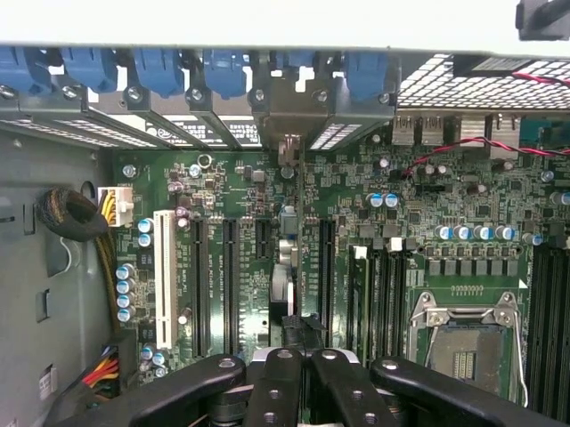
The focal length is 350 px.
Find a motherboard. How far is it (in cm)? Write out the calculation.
Location: (408, 264)
Edges: (118, 249), (532, 271)
Apparent span = sqrt((532 - 118)^2 + (271 - 249)^2) = 415 px
Physical span ≈ 27.4 cm
Distance from the camera = focal length * physical span / apparent span = 350 * 27.4 / 415 = 23.1 cm
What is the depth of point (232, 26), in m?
0.07
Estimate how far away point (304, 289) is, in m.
0.23
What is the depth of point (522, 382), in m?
0.24
